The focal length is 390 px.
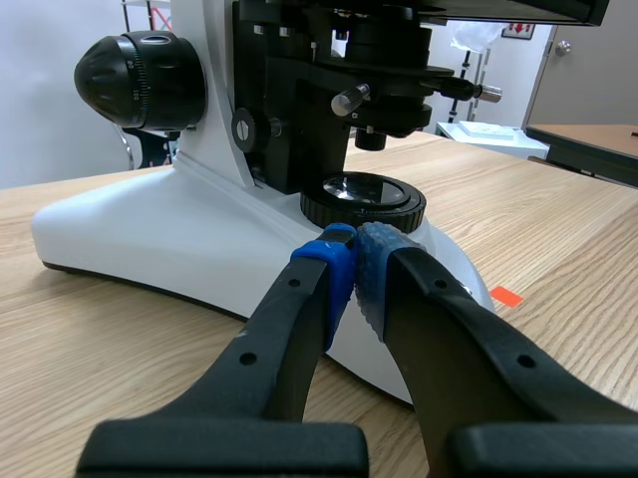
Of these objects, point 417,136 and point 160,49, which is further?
point 417,136

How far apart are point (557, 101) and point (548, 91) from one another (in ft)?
0.300

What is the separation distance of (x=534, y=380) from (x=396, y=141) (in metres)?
0.658

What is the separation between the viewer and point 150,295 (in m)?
0.251

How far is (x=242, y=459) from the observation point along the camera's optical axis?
4.2 centimetres

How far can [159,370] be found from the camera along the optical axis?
0.197 metres

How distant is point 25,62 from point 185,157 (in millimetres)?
1247

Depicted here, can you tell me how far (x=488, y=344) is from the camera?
0.070m

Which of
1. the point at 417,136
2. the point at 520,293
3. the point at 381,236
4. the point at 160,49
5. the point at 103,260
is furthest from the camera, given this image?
the point at 417,136

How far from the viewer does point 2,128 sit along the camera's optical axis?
1089 mm

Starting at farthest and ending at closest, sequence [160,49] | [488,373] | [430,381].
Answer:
1. [160,49]
2. [430,381]
3. [488,373]

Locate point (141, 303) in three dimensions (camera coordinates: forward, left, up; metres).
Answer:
(0.243, 0.113, -0.036)

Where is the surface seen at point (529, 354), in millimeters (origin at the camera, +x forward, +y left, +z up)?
(68, -36, -19)

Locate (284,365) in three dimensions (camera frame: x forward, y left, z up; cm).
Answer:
(7.0, 0.7, -2.1)

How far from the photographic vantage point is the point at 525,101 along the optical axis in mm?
2671

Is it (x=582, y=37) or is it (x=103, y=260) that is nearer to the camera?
(x=103, y=260)

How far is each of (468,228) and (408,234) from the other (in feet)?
0.717

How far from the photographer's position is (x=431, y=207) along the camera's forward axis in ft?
1.393

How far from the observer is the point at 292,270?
98mm

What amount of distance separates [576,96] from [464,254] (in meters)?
2.708

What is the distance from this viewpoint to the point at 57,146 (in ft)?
3.907

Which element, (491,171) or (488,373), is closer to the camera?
(488,373)

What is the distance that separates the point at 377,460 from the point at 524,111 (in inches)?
120.48
